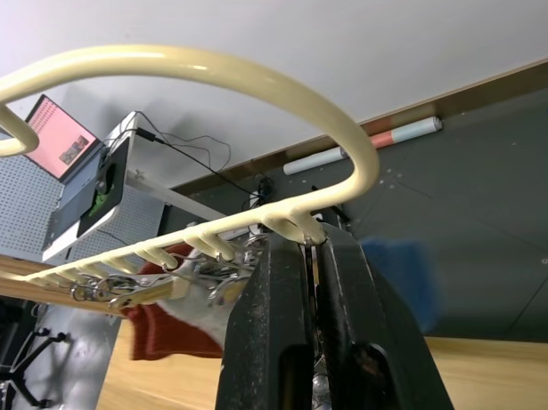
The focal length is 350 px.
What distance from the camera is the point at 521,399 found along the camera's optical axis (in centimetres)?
25.0

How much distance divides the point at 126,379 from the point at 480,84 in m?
1.083

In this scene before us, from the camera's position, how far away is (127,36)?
96.9 cm

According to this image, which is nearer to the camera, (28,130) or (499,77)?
(28,130)

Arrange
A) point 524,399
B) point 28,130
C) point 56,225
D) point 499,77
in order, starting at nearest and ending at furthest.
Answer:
point 28,130 → point 524,399 → point 499,77 → point 56,225

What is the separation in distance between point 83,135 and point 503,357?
1300 mm

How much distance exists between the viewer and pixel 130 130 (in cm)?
108.1

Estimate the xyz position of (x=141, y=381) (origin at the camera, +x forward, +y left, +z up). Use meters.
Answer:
(0.530, 0.200, -0.266)

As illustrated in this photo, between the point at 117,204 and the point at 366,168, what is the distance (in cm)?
101.0

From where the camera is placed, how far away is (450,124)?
104.9 centimetres

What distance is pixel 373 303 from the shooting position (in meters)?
0.063

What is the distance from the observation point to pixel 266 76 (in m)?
0.061

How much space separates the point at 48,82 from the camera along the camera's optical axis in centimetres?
7.0

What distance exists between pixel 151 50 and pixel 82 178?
1.332m

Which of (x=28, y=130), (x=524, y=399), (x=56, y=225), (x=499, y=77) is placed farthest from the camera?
(x=56, y=225)

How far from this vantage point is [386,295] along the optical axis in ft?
0.220

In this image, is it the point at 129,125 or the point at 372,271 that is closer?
the point at 372,271

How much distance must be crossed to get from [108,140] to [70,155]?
180 millimetres

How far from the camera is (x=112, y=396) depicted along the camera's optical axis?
1.859ft

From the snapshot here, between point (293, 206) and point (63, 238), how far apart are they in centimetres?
130.3

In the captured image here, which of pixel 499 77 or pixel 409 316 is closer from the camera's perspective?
pixel 409 316

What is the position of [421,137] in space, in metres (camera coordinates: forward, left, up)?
(1.097, -0.468, 0.214)

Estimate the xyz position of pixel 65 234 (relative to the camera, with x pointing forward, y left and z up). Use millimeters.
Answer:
(1167, 696, -98)
